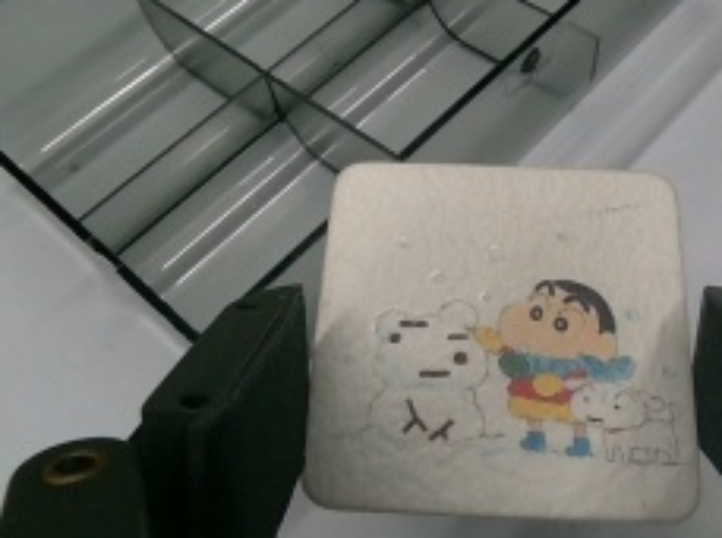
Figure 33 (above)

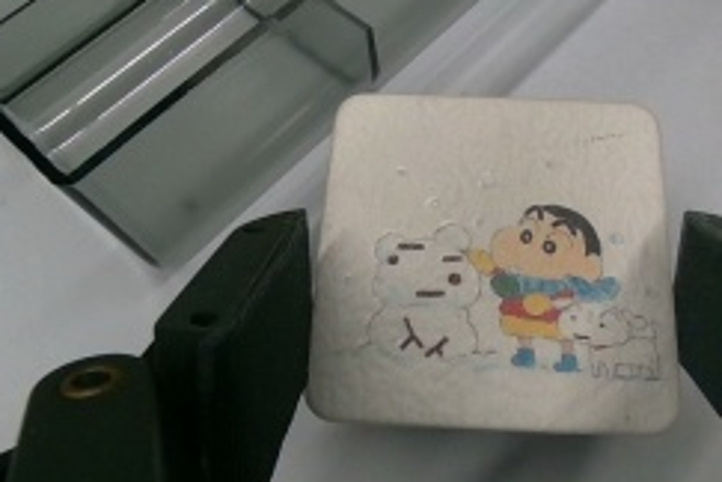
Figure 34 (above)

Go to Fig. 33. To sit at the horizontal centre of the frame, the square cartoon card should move left.
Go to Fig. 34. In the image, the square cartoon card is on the right.
